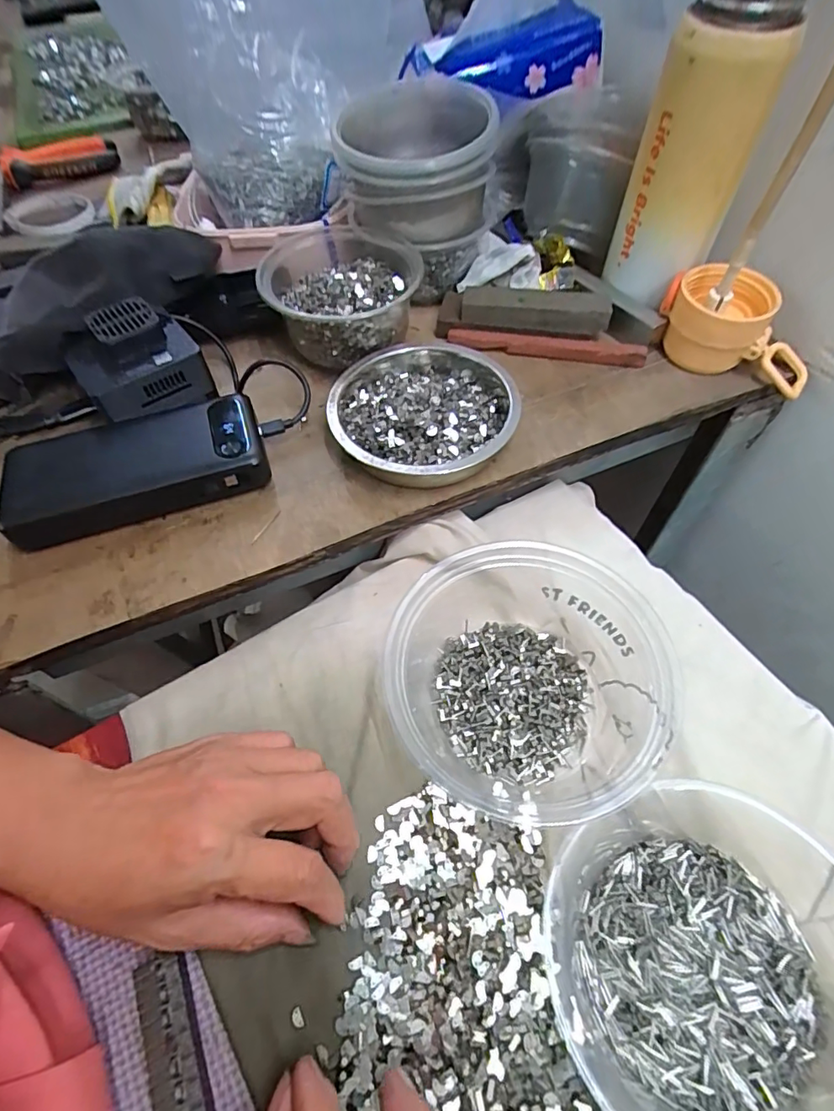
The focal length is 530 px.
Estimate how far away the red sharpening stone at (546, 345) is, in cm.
40.4
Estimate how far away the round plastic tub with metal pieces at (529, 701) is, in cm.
29.1
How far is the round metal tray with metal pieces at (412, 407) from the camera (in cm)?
36.0
